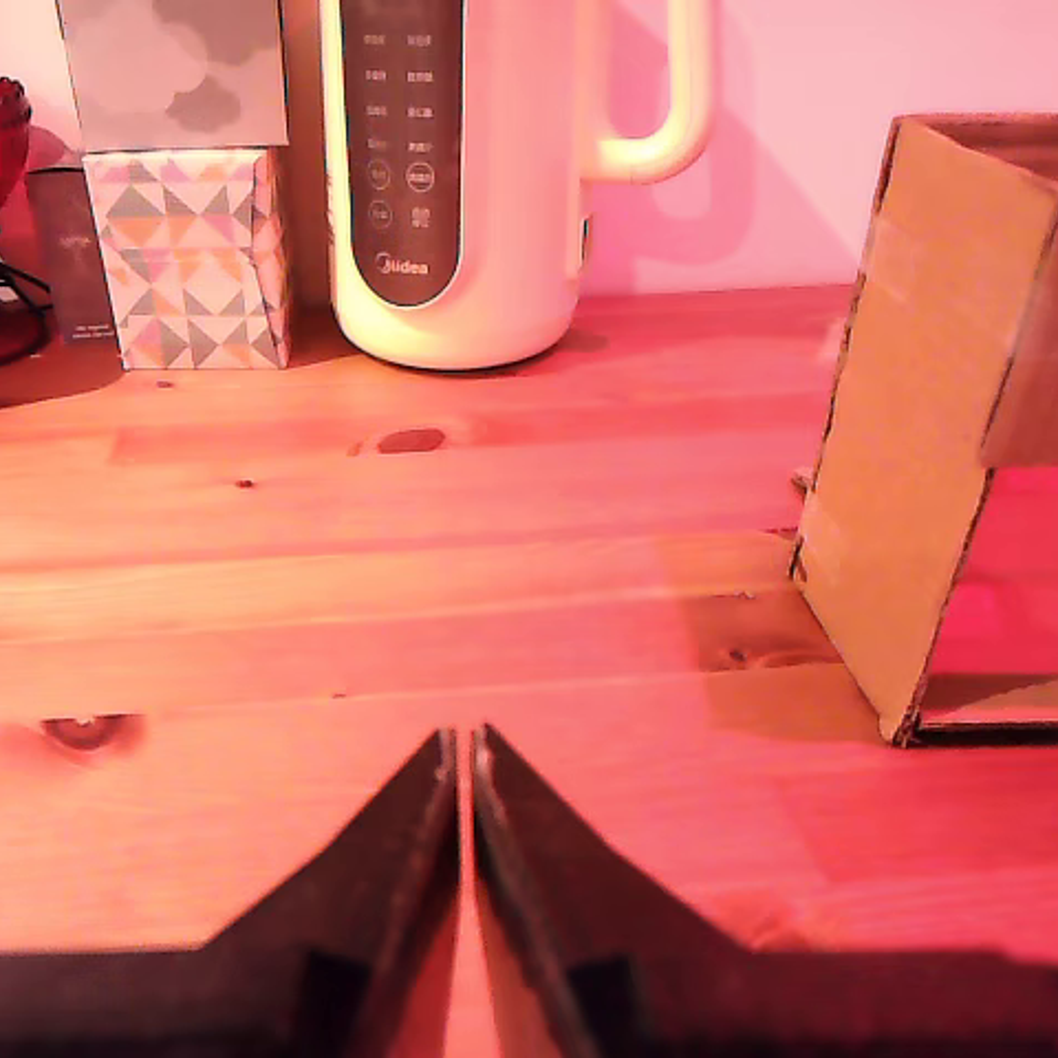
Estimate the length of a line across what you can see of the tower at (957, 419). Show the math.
Actual size ≈ 19.5 cm
Opposite edges: (957, 115), (957, 730)
Size in the image = 730 - 115 = 615 px
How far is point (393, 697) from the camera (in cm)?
33.9
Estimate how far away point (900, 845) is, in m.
0.28
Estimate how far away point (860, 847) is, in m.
0.28
